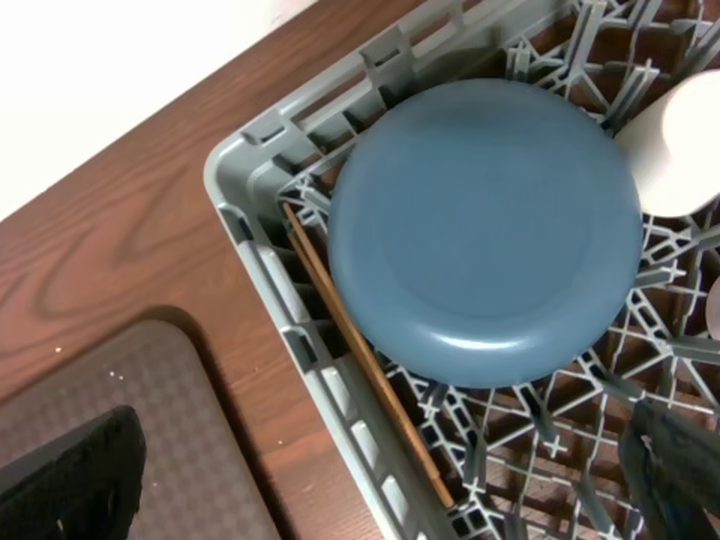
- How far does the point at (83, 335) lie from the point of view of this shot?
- 18.3 inches
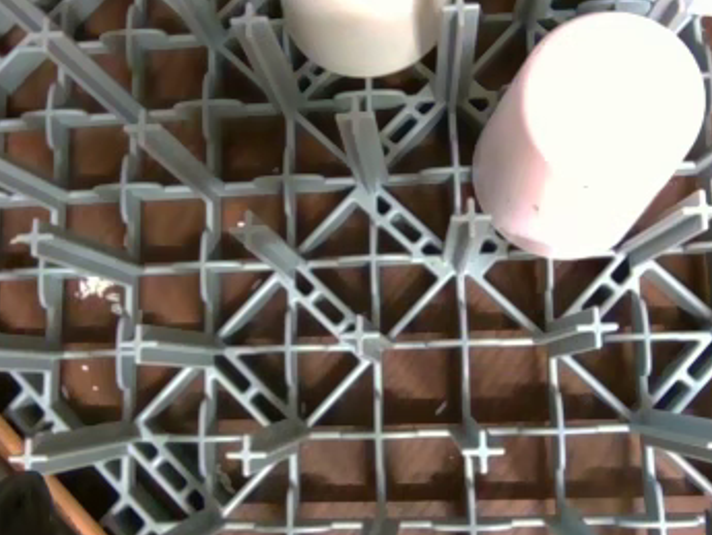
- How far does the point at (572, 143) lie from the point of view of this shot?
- 8.0 inches
